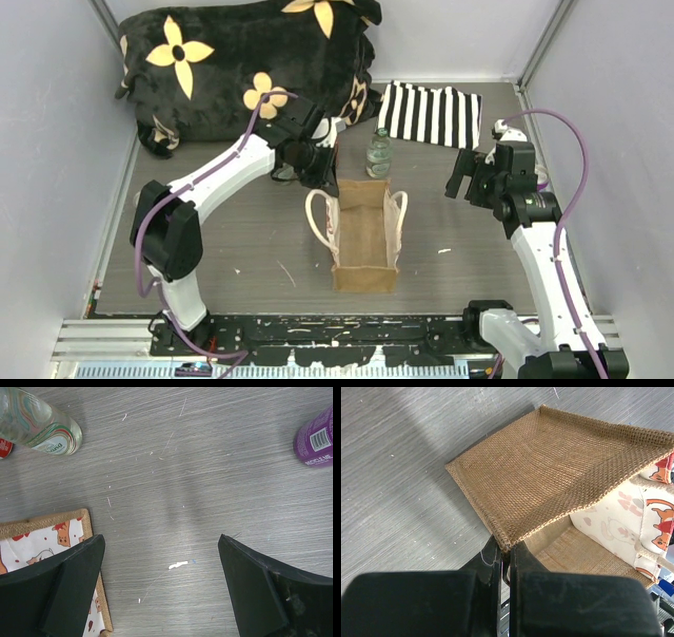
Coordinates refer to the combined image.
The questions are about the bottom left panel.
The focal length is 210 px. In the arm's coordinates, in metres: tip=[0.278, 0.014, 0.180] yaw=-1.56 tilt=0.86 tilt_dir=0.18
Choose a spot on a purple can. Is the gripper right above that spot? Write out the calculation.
Purple can: pixel (317, 436)
Spot straight below the gripper: (183, 522)
Offset right in the picture ≈ 0.150 m
Offset up in the picture ≈ 0.098 m
Picture right, in the arm's axes = (cos(yaw), sin(yaw)) = (cos(-1.56), sin(-1.56)) = (0.011, -1.000)
Picture up, in the arm's axes = (-sin(yaw), cos(yaw)) = (1.000, 0.011)
Move = offset right × picture right + offset up × picture up = 0.150 × (0.011, -1.000) + 0.098 × (1.000, 0.011) = (0.100, -0.149) m
Goal = tip + move = (0.278, 0.014) + (0.100, -0.149) = (0.378, -0.135) m
Length of the move = √(0.100² + (-0.149)²) = 0.179 m
Lined up (within 0.02 m)? 0.179 ≥ 0.02, so no
